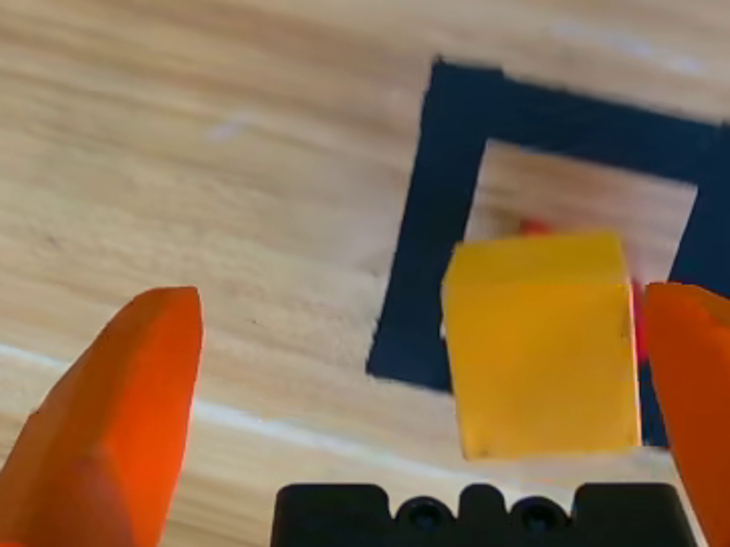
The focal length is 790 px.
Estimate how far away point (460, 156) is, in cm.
23.5
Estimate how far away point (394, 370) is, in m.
0.259
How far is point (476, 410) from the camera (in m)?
0.171
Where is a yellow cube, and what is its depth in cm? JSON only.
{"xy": [537, 303], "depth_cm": 16.1}
